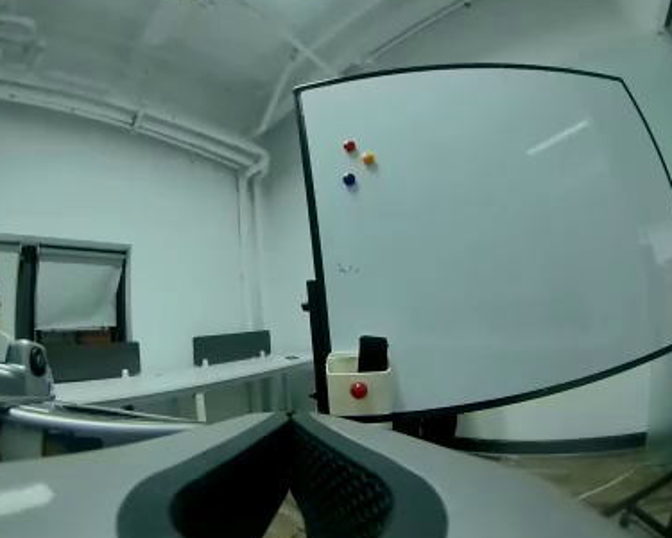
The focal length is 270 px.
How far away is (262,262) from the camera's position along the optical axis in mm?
2828

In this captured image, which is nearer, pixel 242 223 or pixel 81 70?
pixel 81 70

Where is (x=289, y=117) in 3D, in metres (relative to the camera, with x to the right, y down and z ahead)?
(-0.481, -1.710, 2.813)

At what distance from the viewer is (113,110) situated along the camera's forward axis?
152.0 centimetres

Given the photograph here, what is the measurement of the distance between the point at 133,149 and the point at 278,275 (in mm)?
1833

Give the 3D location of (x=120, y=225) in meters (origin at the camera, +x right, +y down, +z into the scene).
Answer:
(-1.702, -0.378, 1.753)

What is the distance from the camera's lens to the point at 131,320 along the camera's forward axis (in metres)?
1.726

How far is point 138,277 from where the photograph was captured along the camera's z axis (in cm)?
182.7

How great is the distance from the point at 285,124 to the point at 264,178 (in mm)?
658

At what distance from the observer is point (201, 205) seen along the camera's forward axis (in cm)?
237.9

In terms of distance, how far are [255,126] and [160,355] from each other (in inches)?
100.74

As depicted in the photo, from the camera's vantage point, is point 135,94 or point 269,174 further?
point 269,174

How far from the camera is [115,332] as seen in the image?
1.775 metres

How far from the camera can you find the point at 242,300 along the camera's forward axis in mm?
2607

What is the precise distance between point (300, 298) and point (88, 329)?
6.257ft

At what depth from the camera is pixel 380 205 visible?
2.072ft

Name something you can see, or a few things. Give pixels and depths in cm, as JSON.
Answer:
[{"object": "box", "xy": [348, 384], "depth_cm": 47.2}]
